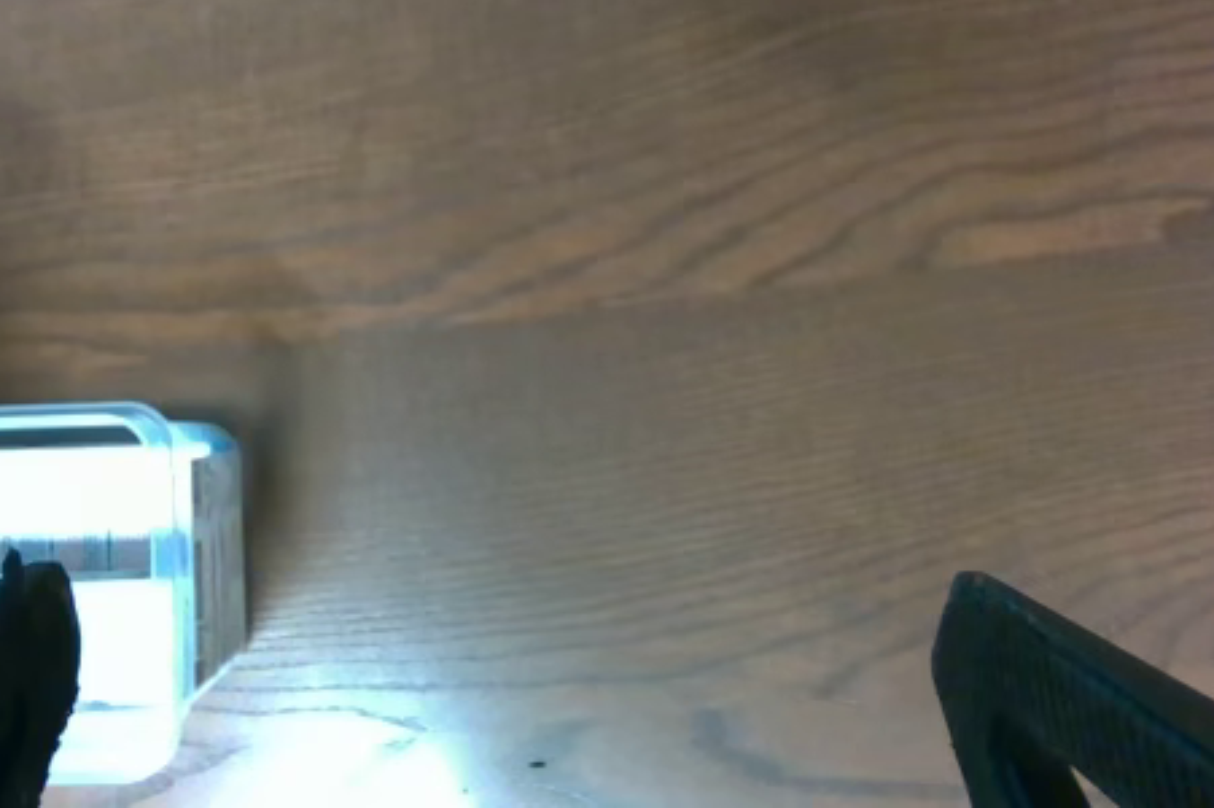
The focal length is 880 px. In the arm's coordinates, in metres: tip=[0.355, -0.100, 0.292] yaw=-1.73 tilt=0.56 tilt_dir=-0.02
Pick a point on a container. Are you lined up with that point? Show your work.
Container: at (95, 486)
Spot straight below the gripper: (566, 484)
Error right in the picture ≈ -0.203 m
Error up in the picture ≈ -0.001 m
Picture right, in the arm's axes = (cos(yaw), sin(yaw)) = (cos(-1.73), sin(-1.73)) = (-0.159, -0.987)
Picture up, in the arm's axes = (-sin(yaw), cos(yaw)) = (0.987, -0.159)
Move = error right * picture right + error up * picture up = -0.203 * (-0.159, -0.987) + (-0.001) * (0.987, -0.159) = (0.031, 0.201) m
Target = tip + move = (0.355, -0.100) + (0.031, 0.201) = (0.386, 0.101) m
Distance to move = sqrt(0.031^2 + 0.201^2) = 0.203 m
Lined up (within 0.02 m)? 0.203 >= 0.02, so no
